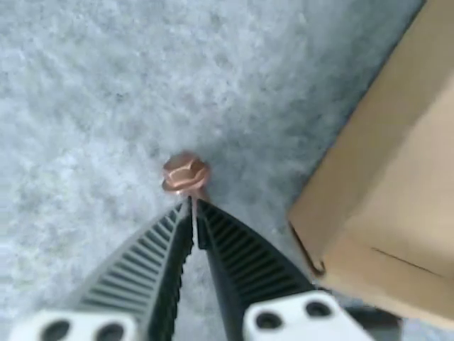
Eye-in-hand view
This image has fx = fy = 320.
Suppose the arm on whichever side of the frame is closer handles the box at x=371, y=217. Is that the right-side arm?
yes
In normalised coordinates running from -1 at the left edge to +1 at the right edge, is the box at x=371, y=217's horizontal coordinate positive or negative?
positive
